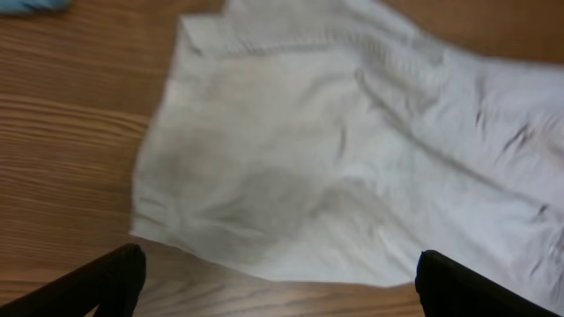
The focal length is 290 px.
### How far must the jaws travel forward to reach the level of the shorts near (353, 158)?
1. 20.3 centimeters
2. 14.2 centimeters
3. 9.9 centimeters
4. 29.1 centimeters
1. 20.3 centimeters

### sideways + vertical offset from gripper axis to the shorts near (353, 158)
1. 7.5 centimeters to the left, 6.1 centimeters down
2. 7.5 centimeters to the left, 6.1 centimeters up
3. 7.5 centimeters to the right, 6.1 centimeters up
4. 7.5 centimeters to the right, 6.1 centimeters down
4. 7.5 centimeters to the right, 6.1 centimeters down

